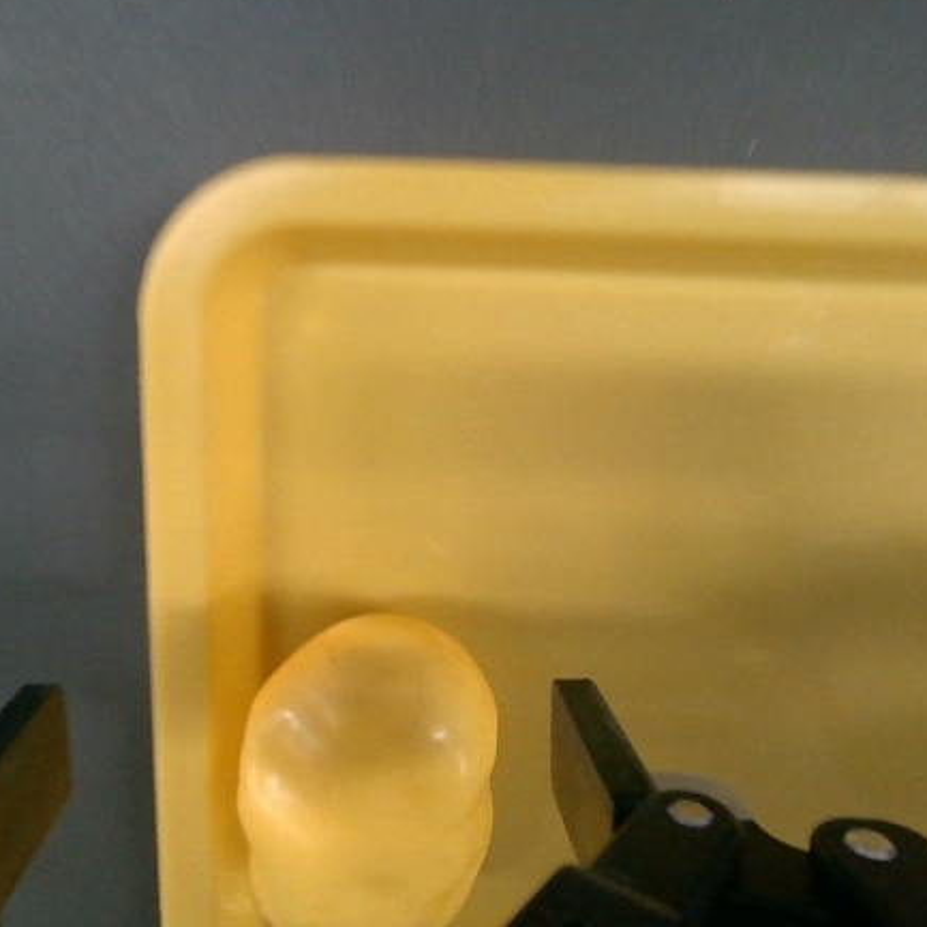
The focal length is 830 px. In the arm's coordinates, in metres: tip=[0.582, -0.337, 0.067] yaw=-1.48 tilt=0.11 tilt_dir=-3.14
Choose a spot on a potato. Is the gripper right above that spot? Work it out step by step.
Potato: at (362, 767)
Where the gripper would land: (322, 648)
Error right in the picture ≈ 0.010 m
Error up in the picture ≈ -0.022 m
Picture right, in the arm's axes = (cos(yaw), sin(yaw)) = (cos(-1.48), sin(-1.48)) = (0.091, -0.996)
Picture up, in the arm's axes = (-sin(yaw), cos(yaw)) = (0.996, 0.091)
Move = error right × picture right + error up × picture up = 0.010 × (0.091, -0.996) + (-0.022) × (0.996, 0.091) = (-0.021, -0.012) m
Target = tip + move = (0.582, -0.337) + (-0.021, -0.012) = (0.561, -0.349) m
Length of the move = √((-0.021)² + (-0.012)²) = 0.024 m
Lined up (within 0.02 m)? 0.024 ≥ 0.02, so no
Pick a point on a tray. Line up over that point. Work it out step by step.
Tray: at (636, 437)
Where the gripper would land: (322, 648)
Error right in the picture ≈ 0.084 m
Error up in the picture ≈ 0.044 m
Picture right, in the arm's axes = (cos(yaw), sin(yaw)) = (cos(-1.48), sin(-1.48)) = (0.091, -0.996)
Picture up, in the arm's axes = (-sin(yaw), cos(yaw)) = (0.996, 0.091)
Move = error right × picture right + error up × picture up = 0.084 × (0.091, -0.996) + 0.044 × (0.996, 0.091) = (0.051, -0.080) m
Target = tip + move = (0.582, -0.337) + (0.051, -0.080) = (0.633, -0.417) m
Length of the move = √(0.051² + (-0.080)²) = 0.095 m
Lined up before moving (within 0.02 m)? 0.095 ≥ 0.02, so no
